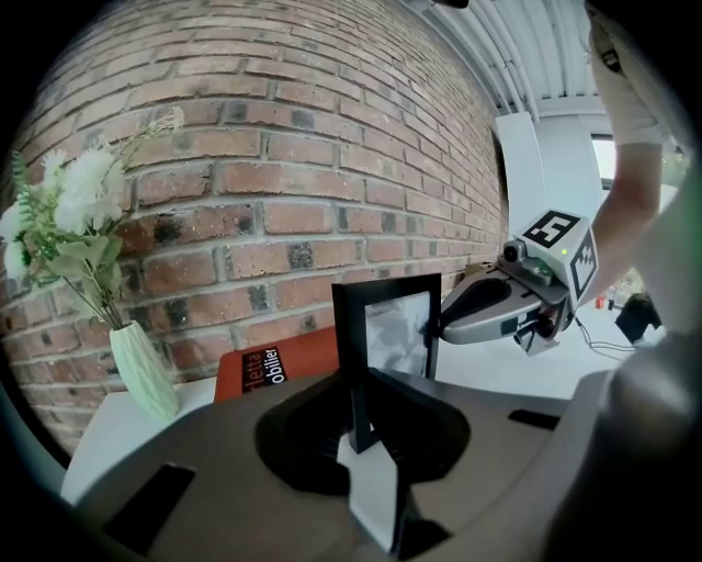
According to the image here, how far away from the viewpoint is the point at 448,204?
463 mm

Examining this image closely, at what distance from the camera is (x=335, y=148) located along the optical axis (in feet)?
0.81

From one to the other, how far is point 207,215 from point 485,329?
34.6 cm

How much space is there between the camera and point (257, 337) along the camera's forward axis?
0.764 feet

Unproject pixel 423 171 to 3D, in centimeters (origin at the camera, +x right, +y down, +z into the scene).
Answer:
(19.2, -30.0, 37.8)

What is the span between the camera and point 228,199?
0.592ft

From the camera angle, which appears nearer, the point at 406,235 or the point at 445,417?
the point at 445,417

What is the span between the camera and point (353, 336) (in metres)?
0.10

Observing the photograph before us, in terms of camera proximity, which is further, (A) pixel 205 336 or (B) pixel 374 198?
(B) pixel 374 198

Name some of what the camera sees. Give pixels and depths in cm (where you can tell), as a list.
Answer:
- vase (144, 368)
- brick wall (275, 144): 19.5 cm

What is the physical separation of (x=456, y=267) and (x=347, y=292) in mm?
599

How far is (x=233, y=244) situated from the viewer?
19.6 cm

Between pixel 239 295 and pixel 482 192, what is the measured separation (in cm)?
102.4

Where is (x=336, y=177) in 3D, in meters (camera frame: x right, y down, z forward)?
(-0.029, -0.183, 0.258)

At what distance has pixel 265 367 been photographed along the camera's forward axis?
0.19m

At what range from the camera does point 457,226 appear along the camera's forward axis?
20.43 inches

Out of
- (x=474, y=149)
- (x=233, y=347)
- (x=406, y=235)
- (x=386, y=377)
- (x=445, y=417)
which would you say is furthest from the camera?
(x=474, y=149)

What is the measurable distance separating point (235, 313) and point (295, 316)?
0.09 meters
